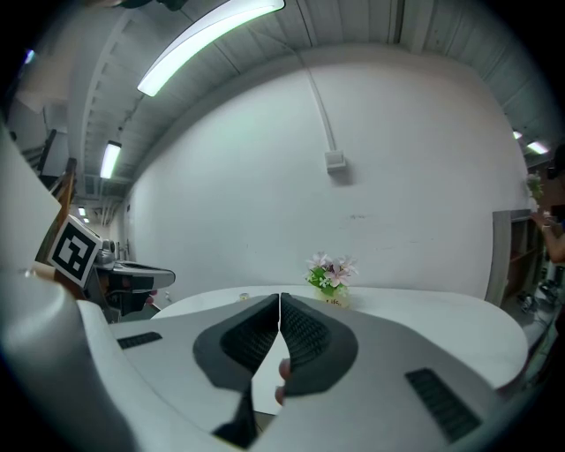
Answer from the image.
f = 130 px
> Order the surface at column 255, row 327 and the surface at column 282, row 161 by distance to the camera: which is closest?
It's the surface at column 255, row 327.
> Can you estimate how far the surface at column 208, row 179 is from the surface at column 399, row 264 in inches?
approx 48.1 in
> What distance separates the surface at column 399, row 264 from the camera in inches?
18.3 in from the camera.
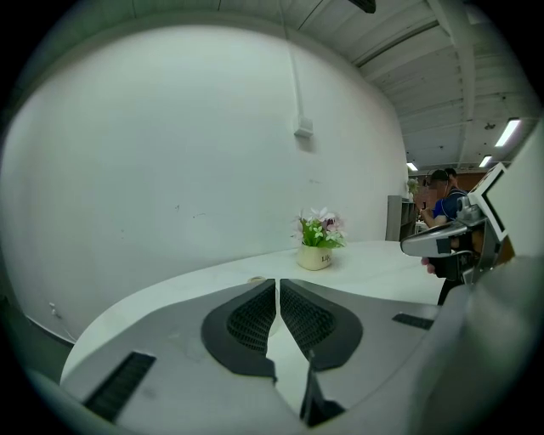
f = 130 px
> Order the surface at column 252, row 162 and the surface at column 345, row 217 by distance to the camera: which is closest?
It's the surface at column 252, row 162.
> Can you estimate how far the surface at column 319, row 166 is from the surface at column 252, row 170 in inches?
approx 13.4 in
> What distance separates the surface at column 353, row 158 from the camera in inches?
27.5 in from the camera.
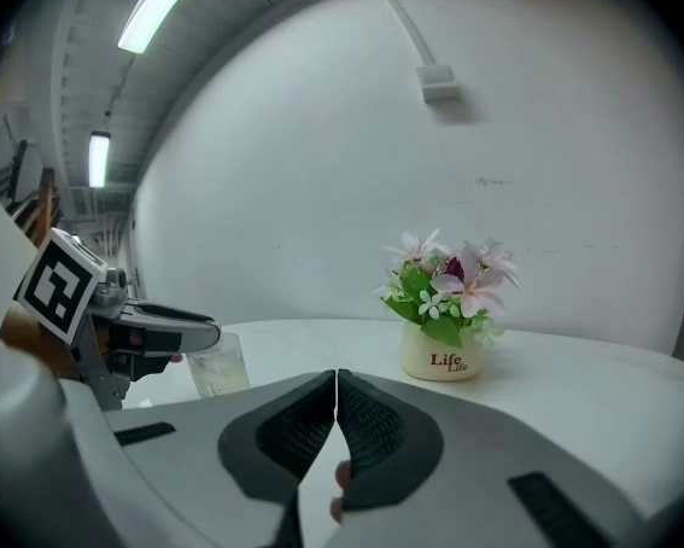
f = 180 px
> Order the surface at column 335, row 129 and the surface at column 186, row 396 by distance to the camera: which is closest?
It's the surface at column 186, row 396.
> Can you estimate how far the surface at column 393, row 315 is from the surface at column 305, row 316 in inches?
approx 10.4 in
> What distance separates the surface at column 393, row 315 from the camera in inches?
16.8 in from the camera.
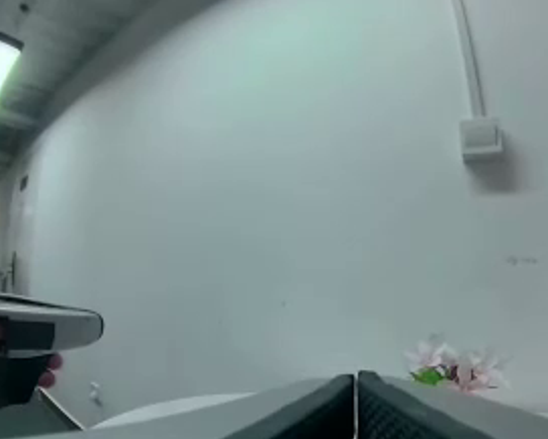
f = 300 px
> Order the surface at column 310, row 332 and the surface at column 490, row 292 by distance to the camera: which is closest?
It's the surface at column 490, row 292.
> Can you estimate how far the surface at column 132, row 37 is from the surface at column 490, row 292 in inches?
approx 85.3 in
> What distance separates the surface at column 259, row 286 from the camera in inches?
33.3 in from the camera.
